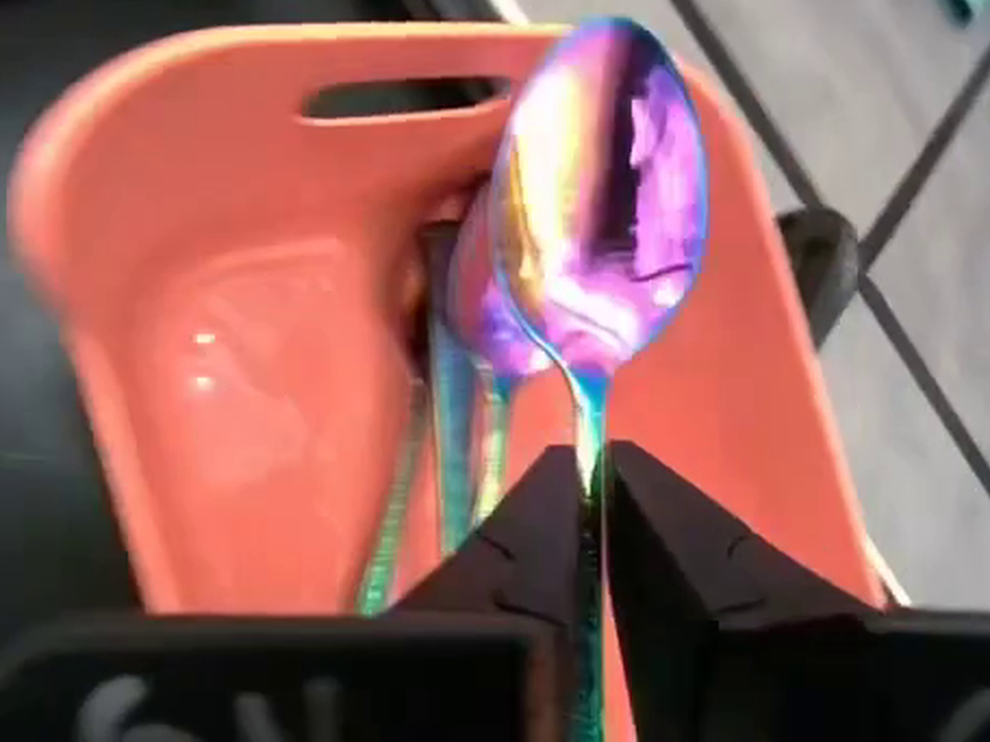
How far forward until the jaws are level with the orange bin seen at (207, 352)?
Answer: Approx. 0.06 m.
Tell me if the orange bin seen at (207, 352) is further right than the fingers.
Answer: no
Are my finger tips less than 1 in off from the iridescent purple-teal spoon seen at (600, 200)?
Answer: no
